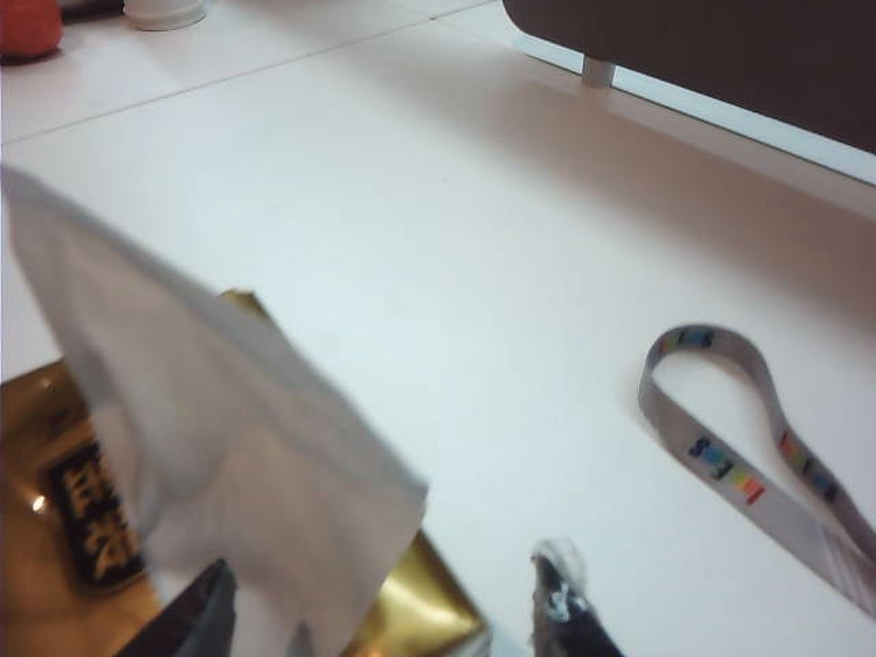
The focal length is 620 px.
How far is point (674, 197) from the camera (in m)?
0.35
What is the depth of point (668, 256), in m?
0.31
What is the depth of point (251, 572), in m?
0.13
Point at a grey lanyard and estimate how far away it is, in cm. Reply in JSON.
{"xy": [843, 561], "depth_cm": 19.6}
